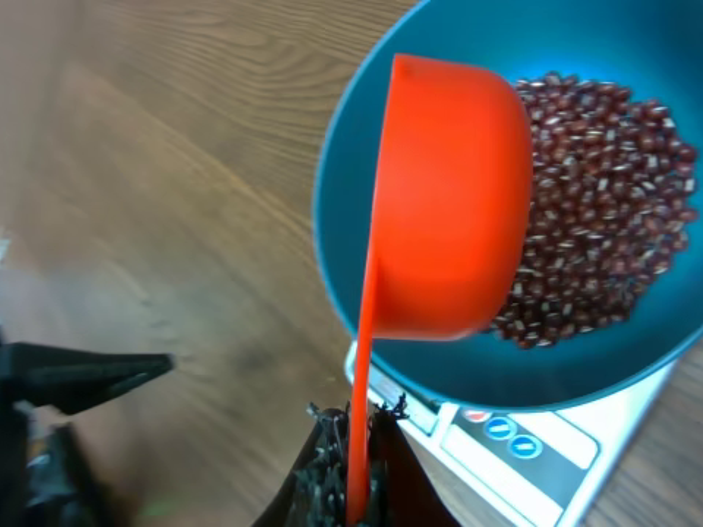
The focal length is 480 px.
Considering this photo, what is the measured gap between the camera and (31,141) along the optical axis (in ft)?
2.555

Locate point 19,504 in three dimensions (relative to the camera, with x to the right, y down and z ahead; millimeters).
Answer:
(-159, 116, 233)

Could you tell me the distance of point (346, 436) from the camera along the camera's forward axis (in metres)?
0.078

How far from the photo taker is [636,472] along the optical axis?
0.698 ft

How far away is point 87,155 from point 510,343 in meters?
0.635

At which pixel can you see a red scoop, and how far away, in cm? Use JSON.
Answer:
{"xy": [445, 205], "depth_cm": 9.3}

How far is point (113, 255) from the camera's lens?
559 millimetres

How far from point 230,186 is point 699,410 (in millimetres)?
376

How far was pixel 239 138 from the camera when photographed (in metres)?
0.436

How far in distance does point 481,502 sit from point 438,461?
0.031m

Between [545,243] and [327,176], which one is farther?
[327,176]

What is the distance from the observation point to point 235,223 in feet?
1.392

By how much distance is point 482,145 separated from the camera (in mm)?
95

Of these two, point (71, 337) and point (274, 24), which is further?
point (71, 337)

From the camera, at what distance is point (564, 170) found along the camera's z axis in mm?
196

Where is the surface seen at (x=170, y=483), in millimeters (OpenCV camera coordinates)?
(-163, 199, 434)

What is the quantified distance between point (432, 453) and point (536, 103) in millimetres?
199

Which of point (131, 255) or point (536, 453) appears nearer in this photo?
point (536, 453)
